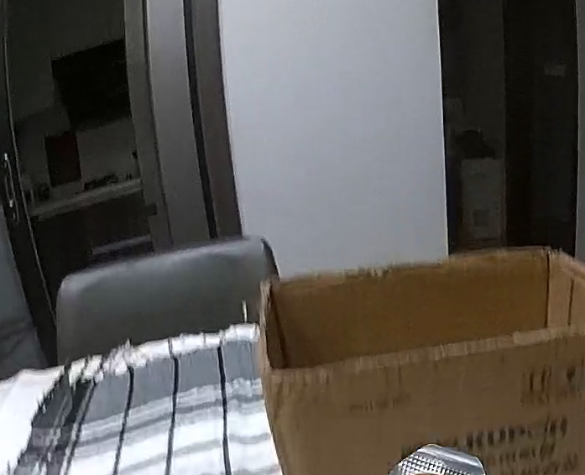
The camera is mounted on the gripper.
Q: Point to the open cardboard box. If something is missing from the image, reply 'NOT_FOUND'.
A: (452, 394)
